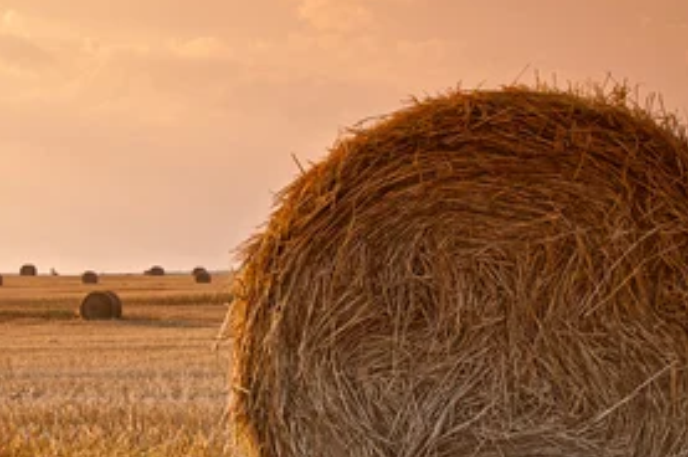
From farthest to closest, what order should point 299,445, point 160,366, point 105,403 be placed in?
point 160,366, point 105,403, point 299,445

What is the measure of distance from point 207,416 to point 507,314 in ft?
12.9

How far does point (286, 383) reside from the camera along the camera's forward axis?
546 cm

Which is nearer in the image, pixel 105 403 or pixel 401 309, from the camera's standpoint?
pixel 401 309

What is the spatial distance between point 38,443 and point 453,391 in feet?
10.7

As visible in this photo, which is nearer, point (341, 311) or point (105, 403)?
point (341, 311)

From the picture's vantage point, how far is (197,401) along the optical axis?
10.00 metres

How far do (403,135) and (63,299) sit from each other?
3291cm

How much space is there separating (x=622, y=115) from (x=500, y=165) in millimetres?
570

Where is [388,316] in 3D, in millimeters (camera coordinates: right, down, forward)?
(207, 413, 5584)

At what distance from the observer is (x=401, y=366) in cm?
556

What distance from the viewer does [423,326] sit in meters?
5.59

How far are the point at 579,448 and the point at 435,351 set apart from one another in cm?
80

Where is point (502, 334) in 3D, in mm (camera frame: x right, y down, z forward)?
(732, 492, 5583)

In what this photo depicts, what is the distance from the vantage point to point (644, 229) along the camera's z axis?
551cm

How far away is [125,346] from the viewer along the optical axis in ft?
63.4

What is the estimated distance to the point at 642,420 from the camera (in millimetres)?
5583

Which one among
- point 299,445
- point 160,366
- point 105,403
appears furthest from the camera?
point 160,366

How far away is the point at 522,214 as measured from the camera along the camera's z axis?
18.4ft

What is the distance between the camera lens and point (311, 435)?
214 inches

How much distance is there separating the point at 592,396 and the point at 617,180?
0.99 meters

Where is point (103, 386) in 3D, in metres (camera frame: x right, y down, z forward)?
(-2.37, 1.55, 11.53)

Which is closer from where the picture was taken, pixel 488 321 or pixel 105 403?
pixel 488 321
